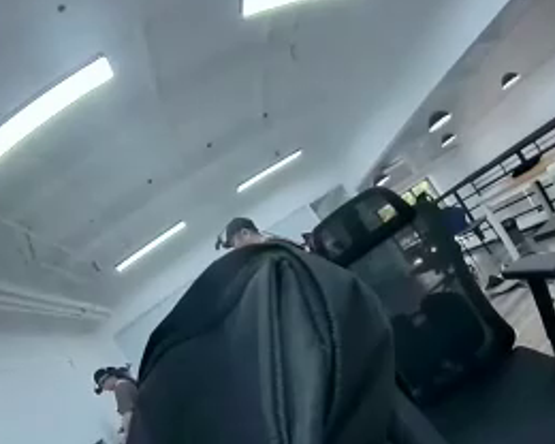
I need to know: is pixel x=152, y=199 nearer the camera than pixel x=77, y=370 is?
no
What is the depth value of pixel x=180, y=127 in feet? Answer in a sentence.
It's 14.6ft away.
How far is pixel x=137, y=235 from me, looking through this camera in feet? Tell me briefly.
Maybe 17.0ft.
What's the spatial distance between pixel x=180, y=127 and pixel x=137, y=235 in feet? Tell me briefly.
About 6.3ft.
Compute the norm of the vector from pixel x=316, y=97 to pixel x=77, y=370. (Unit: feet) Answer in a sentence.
My estimate is 18.0ft.
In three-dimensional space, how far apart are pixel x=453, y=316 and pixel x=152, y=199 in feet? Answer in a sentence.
It's about 16.8ft.
